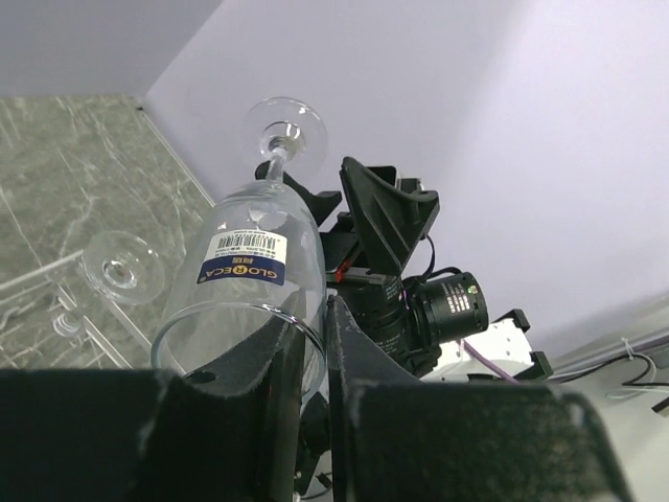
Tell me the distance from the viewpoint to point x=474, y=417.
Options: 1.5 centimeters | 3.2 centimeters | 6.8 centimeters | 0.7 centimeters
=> 3.2 centimeters
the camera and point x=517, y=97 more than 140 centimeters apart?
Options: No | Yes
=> No
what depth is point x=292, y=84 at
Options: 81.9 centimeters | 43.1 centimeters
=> 81.9 centimeters
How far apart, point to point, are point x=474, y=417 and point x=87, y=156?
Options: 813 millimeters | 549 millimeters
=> 813 millimeters
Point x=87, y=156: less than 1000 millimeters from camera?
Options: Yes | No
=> Yes
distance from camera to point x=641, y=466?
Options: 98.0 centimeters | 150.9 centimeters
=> 98.0 centimeters
